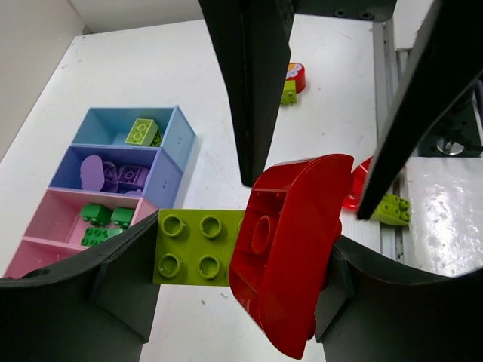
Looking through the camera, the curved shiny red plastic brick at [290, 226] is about 8.6 centimetres away.
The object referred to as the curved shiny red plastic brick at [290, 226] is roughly 5.1 centimetres long.
